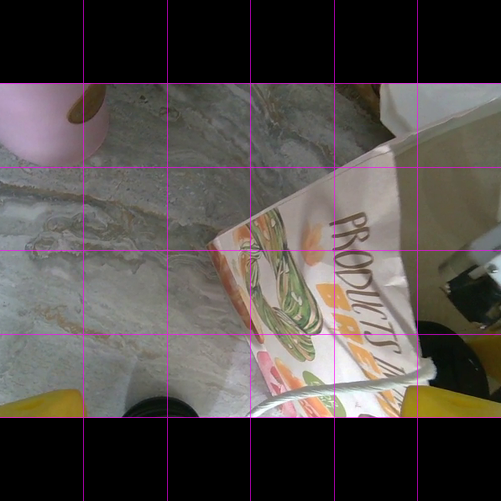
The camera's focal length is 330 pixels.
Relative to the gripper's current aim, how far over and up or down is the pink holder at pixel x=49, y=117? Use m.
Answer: Left: 0.137m, up: 0.077m
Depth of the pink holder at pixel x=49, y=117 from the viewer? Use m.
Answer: 0.232m
